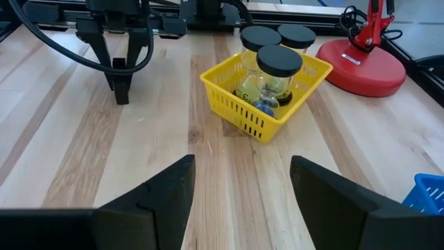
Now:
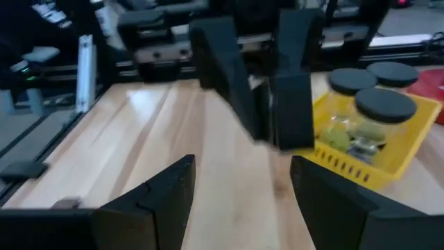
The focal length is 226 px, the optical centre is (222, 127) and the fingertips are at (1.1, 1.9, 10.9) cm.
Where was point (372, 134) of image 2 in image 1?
[272, 86]
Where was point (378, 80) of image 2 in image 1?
[281, 39]
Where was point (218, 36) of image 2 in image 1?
out of view
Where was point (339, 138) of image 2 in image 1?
[251, 91]
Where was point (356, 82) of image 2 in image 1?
[262, 39]
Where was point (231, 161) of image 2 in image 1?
[152, 110]
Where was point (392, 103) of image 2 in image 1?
[284, 59]
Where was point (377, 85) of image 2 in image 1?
[280, 43]
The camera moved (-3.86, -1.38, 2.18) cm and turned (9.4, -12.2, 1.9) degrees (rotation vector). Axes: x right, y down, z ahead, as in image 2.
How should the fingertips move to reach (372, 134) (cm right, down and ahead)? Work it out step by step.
Match in image 1: (272, 86)
Lens distortion: small
Without the rotation = (272, 86) rotated by (-9.4, 12.2, -1.9) degrees = (324, 120)
Shift in x = 324 − 372 = -48 px
Pixels from centre = 324 − 222 = 102 px
Depth = (focal length × move right − pixels from centre × move ahead) ÷ shift = (226 × (-3.86) − 102 × 2.18) ÷ (-48) = (-872.36 − 222.36) ÷ (-48) = -1094.72 ÷ (-48) = 22.8 cm
Right of the camera ≈ 15.4 cm
Down from the camera ≈ 0.7 cm
Offset = (right, down, depth) − fingertips = (15.4, 0.7, 22.8) − (1.1, 1.9, 10.9) = (14.3, -1.2, 11.9) cm
Between the fingers? no
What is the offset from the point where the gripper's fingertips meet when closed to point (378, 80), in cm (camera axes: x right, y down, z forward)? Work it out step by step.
Match in image 1: (281, 39)
Lens distortion: small
Without the rotation = (281, 39) rotated by (-9.4, 12.2, -1.9) degrees = (329, 72)
Shift in x = 329 − 378 = -49 px
Pixels from centre = 329 − 222 = 107 px
Depth = (focal length × move right − pixels from centre × move ahead) ÷ shift = (226 × (-3.86) − 107 × 2.18) ÷ (-49) = (-872.36 − 233.26) ÷ (-49) = -1105.62 ÷ (-49) = 22.6 cm
Right of the camera = (x − centre x) × depth ÷ focal length = (378 − 222) × 22.6 ÷ 226 = 15.6 cm
Down from the camera = (y − centre y) × depth ÷ focal length = (80 − 127) × 22.6 ÷ 226 = -4.7 cm
Offset = (right, down, depth) − fingertips = (15.6, -4.7, 22.6) − (1.1, 1.9, 10.9) = (14.5, -6.6, 11.7) cm
Between the fingers? no
